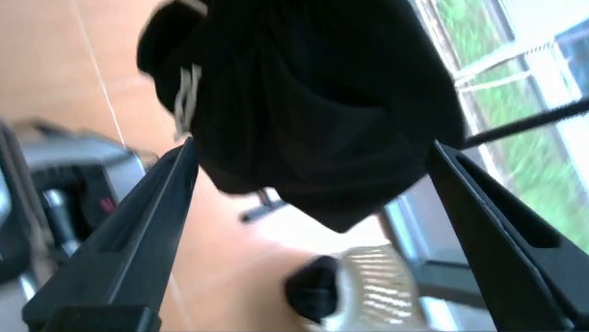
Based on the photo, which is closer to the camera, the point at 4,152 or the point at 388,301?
the point at 4,152

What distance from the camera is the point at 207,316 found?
109.0 centimetres

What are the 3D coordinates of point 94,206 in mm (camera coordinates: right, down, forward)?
(-554, 111, 846)

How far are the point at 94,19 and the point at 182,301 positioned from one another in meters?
1.10

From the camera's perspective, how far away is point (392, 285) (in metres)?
1.20

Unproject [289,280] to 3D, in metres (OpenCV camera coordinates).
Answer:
(-0.019, 0.451, 1.220)

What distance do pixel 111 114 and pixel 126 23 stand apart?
0.38 metres

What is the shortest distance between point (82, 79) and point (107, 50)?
14.7 cm

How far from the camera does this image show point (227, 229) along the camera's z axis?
3.913 feet

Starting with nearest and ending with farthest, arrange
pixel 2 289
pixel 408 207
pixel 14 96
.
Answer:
1. pixel 2 289
2. pixel 14 96
3. pixel 408 207

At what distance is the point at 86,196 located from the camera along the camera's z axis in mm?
850

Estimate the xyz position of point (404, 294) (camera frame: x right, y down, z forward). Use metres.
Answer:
(0.405, 0.475, 1.142)

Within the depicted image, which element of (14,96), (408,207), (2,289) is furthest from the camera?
(408,207)

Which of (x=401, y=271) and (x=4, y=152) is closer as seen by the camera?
(x=4, y=152)

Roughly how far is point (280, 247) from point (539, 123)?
0.93 m

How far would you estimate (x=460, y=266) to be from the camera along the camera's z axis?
123.2cm

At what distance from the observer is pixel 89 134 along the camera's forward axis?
875 millimetres

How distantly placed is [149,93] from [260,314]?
94.7 cm

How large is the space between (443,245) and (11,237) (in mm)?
1419

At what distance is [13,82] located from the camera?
1.02 m

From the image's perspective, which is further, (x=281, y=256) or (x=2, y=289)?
(x=281, y=256)

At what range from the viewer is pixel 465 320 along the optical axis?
4.432 feet

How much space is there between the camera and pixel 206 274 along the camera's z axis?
3.703 ft
